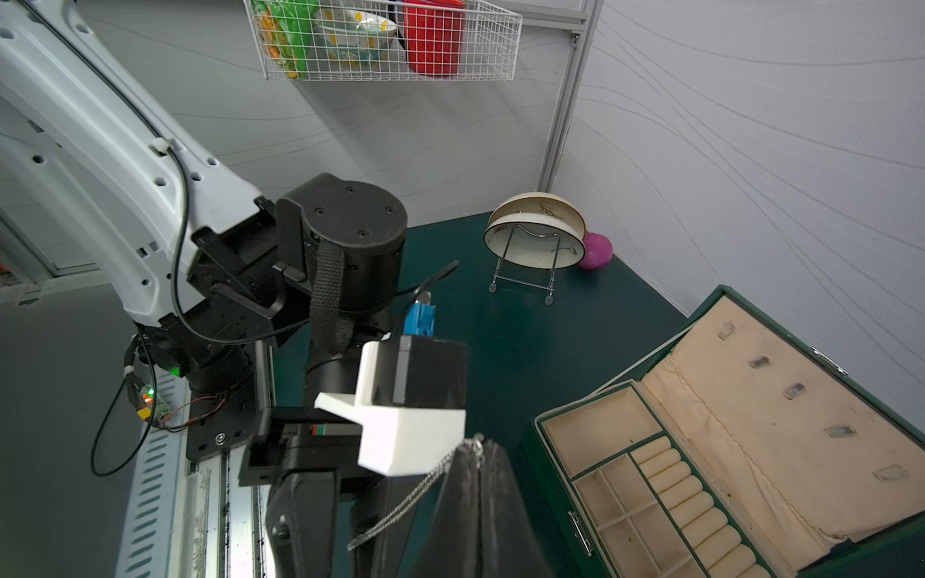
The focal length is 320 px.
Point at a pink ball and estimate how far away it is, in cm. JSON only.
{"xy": [599, 249], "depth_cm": 69.1}
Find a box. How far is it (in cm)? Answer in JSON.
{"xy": [733, 464], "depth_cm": 38.0}
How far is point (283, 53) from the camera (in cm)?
42.7
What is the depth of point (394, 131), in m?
0.655
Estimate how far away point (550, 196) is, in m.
0.535
